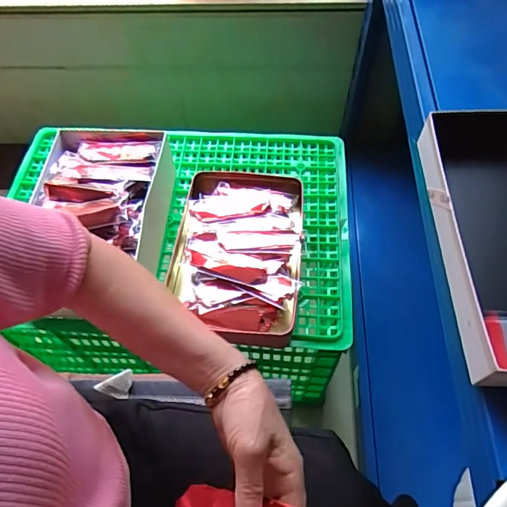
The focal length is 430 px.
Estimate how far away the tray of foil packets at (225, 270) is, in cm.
72.5
